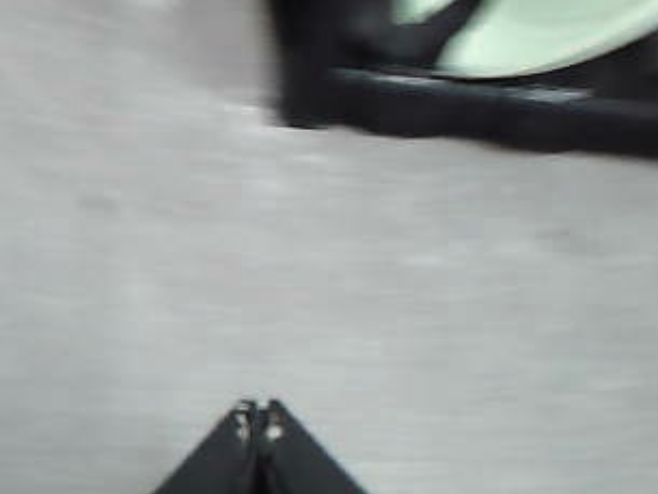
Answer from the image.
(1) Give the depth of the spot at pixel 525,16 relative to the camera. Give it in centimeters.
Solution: Roughly 32.6 centimeters.
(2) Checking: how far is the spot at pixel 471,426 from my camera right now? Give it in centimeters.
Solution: Roughly 24.7 centimeters.
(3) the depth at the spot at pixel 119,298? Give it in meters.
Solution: Roughly 0.245 meters.
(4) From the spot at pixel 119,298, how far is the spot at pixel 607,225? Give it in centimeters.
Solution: Roughly 16.6 centimeters.
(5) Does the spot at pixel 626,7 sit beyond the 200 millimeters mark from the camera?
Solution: Yes.
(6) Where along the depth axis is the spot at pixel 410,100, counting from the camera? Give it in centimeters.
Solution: Roughly 32.5 centimeters.
